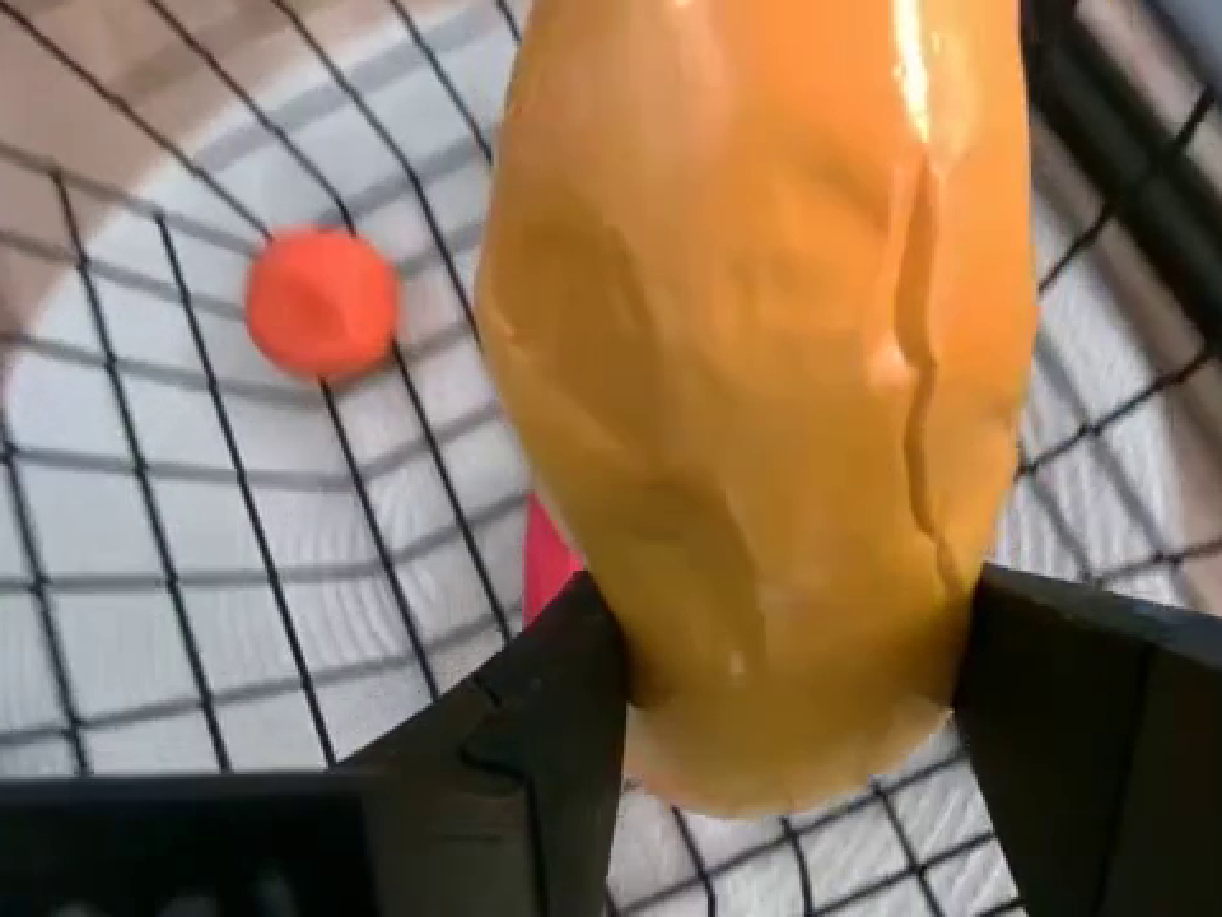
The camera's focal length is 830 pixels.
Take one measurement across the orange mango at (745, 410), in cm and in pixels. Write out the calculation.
Actual size ≈ 5.4 cm
Edges: (505, 410), (1022, 410)
Apparent size = 1022 - 505 = 517 px
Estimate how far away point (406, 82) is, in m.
0.283
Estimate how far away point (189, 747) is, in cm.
24.3
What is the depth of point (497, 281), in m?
0.083
